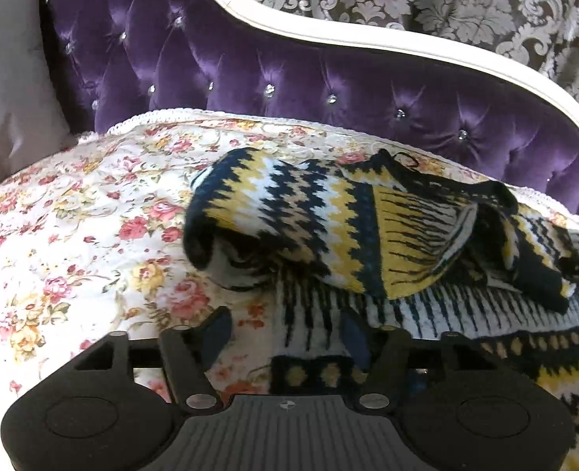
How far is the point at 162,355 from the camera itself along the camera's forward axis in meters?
0.078

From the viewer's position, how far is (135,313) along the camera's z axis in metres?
0.141

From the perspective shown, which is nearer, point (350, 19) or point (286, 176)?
point (286, 176)

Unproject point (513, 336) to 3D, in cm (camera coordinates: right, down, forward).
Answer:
(15.0, 6.5, 14.4)

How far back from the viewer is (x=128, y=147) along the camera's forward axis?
280mm

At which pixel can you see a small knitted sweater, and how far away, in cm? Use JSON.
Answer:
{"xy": [329, 221], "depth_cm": 18.8}

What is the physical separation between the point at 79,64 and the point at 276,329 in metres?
0.492

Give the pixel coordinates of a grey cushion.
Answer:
[11,83]

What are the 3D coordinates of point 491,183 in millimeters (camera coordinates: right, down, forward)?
(264, -71, 313)

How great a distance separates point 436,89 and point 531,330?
1.029ft

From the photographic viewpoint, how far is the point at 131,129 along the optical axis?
370mm

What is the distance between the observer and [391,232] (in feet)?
0.634

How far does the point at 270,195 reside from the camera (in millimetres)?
182

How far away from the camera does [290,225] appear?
0.166 m

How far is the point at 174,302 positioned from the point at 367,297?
10.8cm

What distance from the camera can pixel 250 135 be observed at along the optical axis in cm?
32.4

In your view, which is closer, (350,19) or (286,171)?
(286,171)

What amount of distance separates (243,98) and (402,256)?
12.87 inches

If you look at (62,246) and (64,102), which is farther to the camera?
(64,102)

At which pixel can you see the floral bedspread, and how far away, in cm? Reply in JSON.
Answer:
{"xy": [74, 241], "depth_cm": 17.1}
